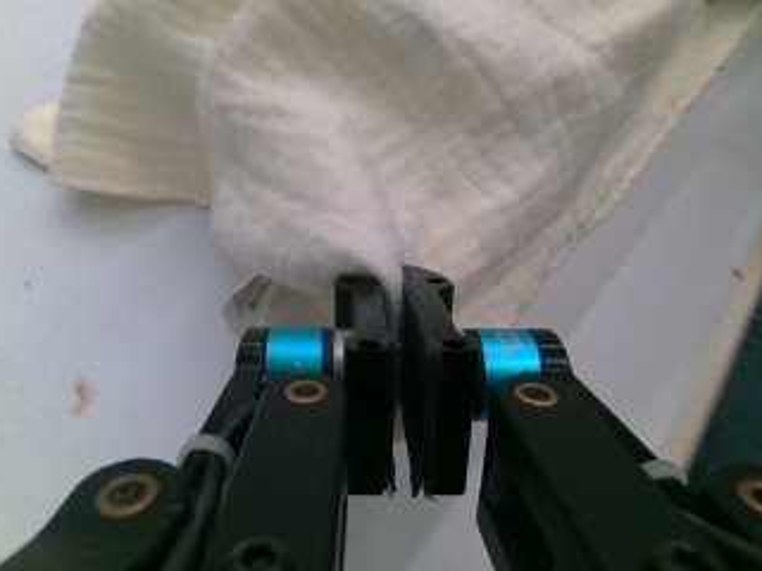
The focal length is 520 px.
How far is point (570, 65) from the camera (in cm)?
15.6
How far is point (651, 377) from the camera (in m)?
0.163
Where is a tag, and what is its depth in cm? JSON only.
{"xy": [244, 308], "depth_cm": 17.4}
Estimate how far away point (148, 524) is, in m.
0.052
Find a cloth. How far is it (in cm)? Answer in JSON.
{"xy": [427, 134], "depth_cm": 16.0}
